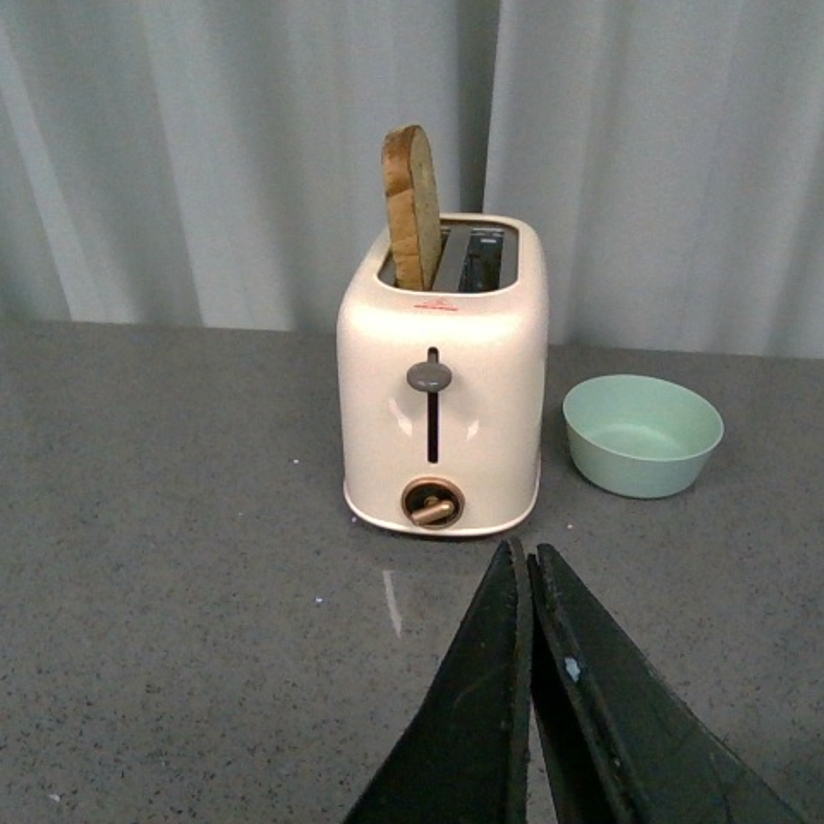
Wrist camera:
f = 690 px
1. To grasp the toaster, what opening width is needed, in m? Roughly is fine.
about 0.12 m
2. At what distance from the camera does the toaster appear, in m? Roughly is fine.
about 0.37 m
